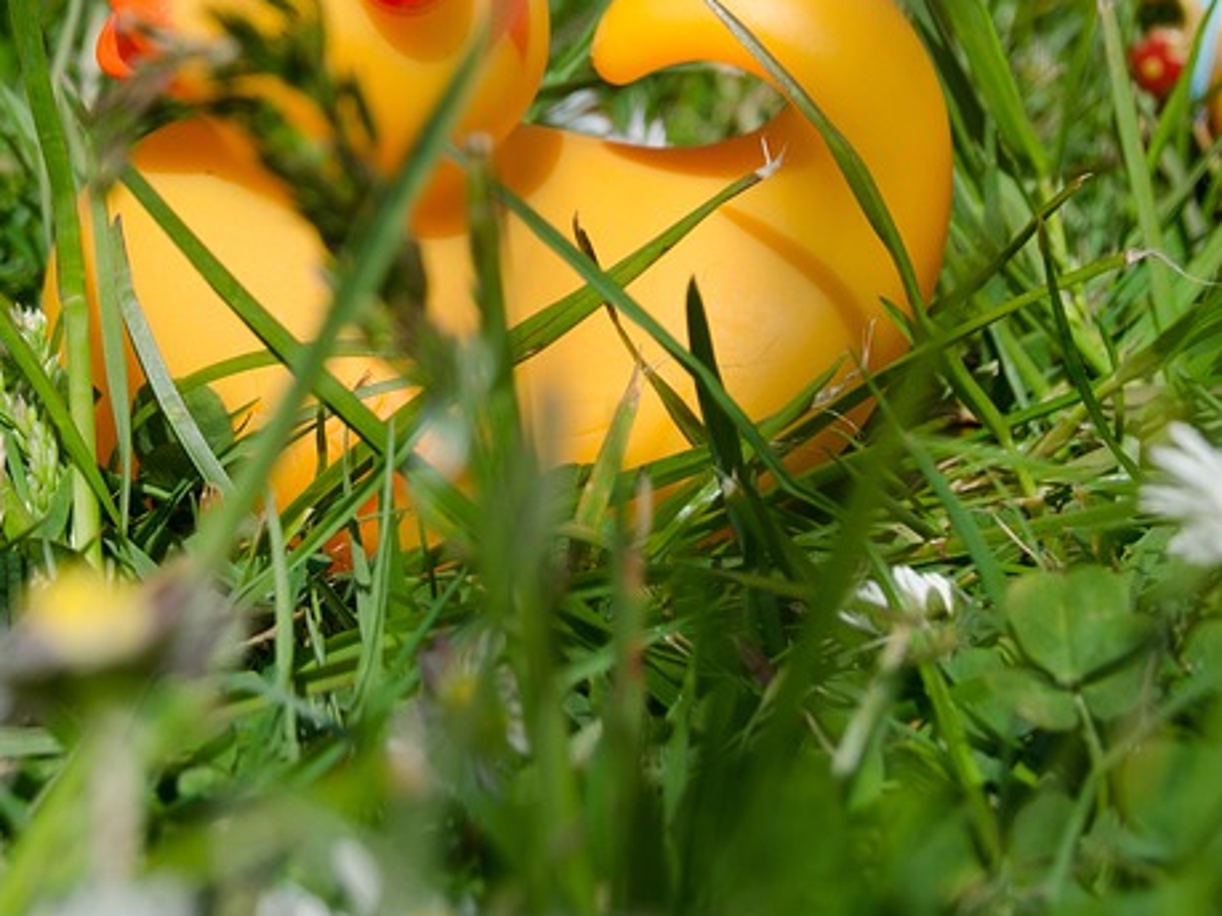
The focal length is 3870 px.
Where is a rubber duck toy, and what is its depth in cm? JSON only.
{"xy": [611, 193], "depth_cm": 37.7}
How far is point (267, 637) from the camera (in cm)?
36.1
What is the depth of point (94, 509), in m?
0.367
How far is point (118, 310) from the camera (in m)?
0.366
